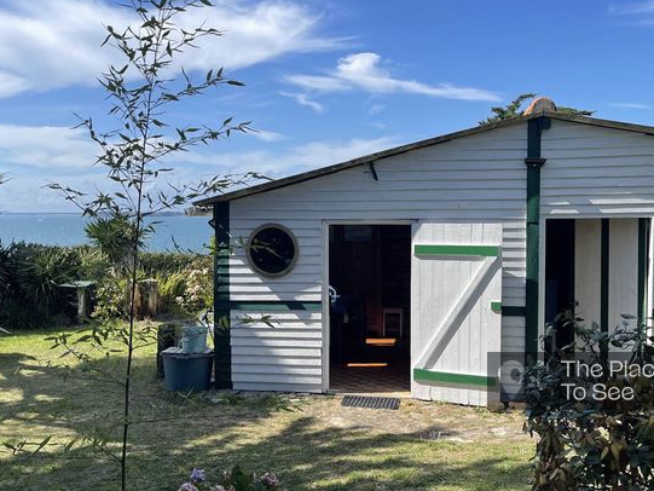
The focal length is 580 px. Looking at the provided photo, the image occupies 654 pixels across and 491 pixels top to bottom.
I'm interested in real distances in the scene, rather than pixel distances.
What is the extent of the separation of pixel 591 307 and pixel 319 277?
3.58m

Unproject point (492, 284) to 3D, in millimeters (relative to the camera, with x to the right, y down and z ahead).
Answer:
(1809, 430, 6373)

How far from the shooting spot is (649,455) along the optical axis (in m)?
2.26

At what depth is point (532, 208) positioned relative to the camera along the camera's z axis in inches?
253

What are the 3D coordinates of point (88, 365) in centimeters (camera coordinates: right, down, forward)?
(-113, 57, 276)

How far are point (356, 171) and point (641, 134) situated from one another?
3.08m

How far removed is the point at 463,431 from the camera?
5674 mm

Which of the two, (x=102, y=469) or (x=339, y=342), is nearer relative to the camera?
(x=102, y=469)

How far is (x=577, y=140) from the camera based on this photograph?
6326mm

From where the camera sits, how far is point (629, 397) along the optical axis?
237 centimetres

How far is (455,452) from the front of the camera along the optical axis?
5081 millimetres

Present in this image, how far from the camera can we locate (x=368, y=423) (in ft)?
19.5

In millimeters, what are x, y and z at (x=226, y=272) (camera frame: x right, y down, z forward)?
(-1222, 331, 7103)

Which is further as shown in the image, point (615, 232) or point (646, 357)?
point (615, 232)

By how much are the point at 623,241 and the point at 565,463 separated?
5572 mm

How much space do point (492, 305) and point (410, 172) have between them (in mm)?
1762

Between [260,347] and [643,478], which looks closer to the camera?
[643,478]

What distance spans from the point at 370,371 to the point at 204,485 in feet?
17.6

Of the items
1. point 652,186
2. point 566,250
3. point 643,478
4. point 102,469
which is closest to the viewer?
point 643,478

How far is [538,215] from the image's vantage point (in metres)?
6.43

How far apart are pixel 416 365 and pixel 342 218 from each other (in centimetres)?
192

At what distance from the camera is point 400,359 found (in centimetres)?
904

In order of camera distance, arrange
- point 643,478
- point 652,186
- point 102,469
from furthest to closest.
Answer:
point 652,186, point 102,469, point 643,478
